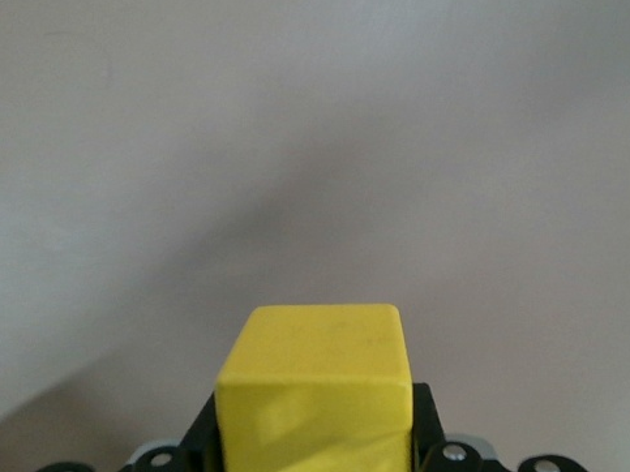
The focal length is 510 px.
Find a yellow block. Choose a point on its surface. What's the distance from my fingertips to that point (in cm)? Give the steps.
Where the fingertips would meet: at (322, 407), depth ≈ 16.4 cm
Yellow block: at (316, 385), depth ≈ 12.8 cm
Forward = object depth - fingertip depth = 12.8 - 16.4 = -3.6 cm
Right of the fingertips ≈ 0.1 cm
Down from the fingertips ≈ -1.9 cm
Total distance = sqrt(forward^2 + right^2 + down^2) = sqrt((-3.6)^2 + 0.1^2 + (-1.9)^2) = 4.1 cm
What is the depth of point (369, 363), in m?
0.136
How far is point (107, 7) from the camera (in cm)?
36.5
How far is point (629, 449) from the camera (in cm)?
48.7
